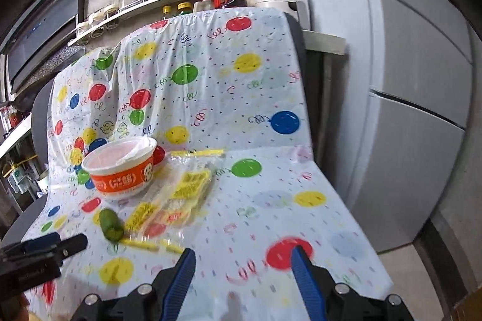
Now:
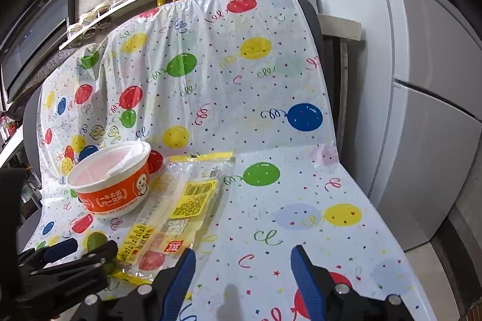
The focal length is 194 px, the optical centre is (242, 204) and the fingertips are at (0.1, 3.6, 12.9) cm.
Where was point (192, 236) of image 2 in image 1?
[188, 211]
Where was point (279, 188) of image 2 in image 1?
[260, 179]
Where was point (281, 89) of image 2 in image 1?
[266, 98]
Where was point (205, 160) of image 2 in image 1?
[201, 155]
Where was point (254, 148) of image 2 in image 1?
[241, 147]
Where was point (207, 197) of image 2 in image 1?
[201, 183]
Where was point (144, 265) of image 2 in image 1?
[148, 233]
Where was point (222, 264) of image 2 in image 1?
[212, 232]
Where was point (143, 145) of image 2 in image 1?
[149, 140]
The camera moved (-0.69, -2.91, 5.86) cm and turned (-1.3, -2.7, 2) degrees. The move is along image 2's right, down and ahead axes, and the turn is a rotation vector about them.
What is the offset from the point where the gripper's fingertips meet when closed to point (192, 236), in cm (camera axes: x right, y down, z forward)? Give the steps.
In image 1: (188, 211)
Lens distortion: small
Corrected for the turn = (188, 211) rotated by (1.3, 2.7, -2) degrees = (198, 208)
Disparity in y = 208 − 236 = -28 px
Pixels from centre = 208 − 204 = 4 px
Depth = (focal length × move down − pixels from centre × move ahead) ÷ disparity = (194 × (-2.91) − 4 × 5.86) ÷ (-28) = (-564.54 − 23.44) ÷ (-28) = -587.98 ÷ (-28) = 21.0 cm
Right of the camera ≈ -5.6 cm
Down from the camera ≈ 3.6 cm
From the fingertips = (right, down, depth) − fingertips = (-5.6, 3.6, 21.0) − (0.1, 3.6, 12.9) = (-5.7, 0.0, 8.1) cm
Would the fingertips close on that exact spot? no
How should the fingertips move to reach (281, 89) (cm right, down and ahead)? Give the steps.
In image 1: (266, 98)
Lens distortion: too large to triangulate
Depth by eye ≈ 25.3 cm
Right of the camera ≈ 6.0 cm
Down from the camera ≈ -17.6 cm
From the fingertips = (right, down, depth) − fingertips = (6.0, -17.6, 25.3) − (0.1, 3.6, 12.9) = (5.9, -21.2, 12.4) cm
Would the fingertips close on that exact spot? no
